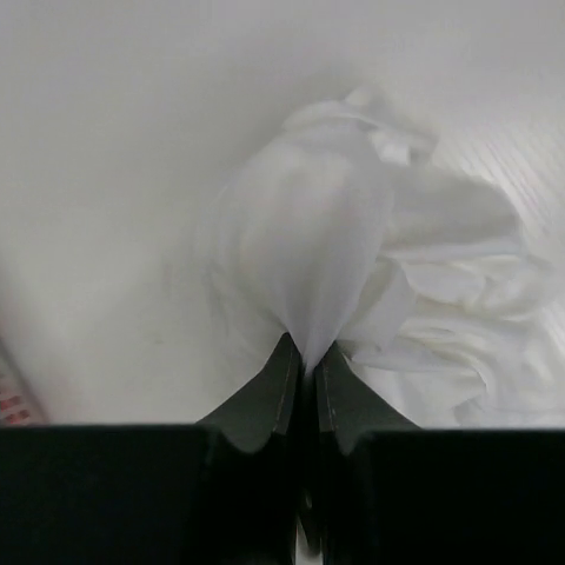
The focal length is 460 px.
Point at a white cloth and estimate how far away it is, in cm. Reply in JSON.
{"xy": [384, 279], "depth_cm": 23.3}
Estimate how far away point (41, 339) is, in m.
0.31
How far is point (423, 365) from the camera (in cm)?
24.0
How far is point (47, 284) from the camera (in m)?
0.31
